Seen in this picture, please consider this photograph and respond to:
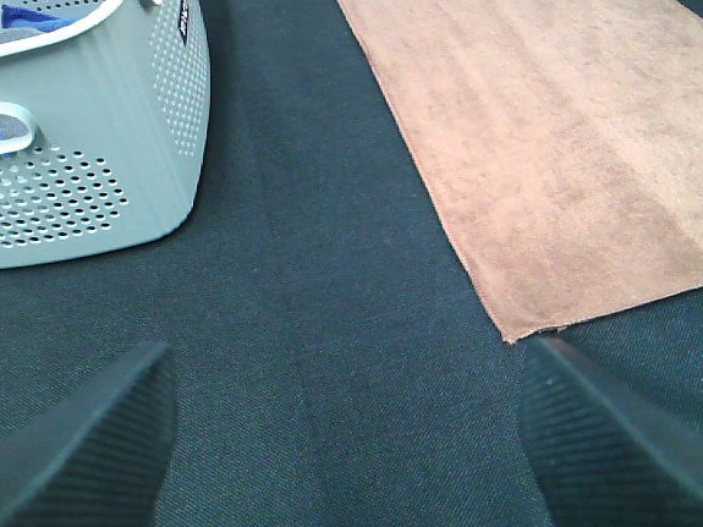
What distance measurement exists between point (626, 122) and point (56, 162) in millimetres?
436

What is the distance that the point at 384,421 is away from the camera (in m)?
0.36

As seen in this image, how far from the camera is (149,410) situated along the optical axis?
0.348 feet

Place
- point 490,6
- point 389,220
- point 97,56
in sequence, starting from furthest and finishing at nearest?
point 490,6 > point 389,220 > point 97,56

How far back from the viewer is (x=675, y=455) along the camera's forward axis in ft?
0.26

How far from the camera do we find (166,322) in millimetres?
418

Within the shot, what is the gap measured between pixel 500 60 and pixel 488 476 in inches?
15.15

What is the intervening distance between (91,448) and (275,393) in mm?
300

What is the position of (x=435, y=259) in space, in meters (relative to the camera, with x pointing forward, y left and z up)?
(0.433, -0.060, 0.003)

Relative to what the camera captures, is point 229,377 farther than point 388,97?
No

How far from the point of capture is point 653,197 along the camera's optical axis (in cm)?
45.4

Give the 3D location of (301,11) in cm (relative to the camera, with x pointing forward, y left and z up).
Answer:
(63.2, 5.4, 27.0)

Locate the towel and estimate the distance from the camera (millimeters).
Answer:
(545,119), 512 millimeters

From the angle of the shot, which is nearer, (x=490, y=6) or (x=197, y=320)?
(x=197, y=320)

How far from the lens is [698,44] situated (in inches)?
21.88

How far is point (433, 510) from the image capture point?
33.4cm

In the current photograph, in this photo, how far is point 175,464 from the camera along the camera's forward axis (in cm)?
35.9

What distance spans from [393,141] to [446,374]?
0.710 feet
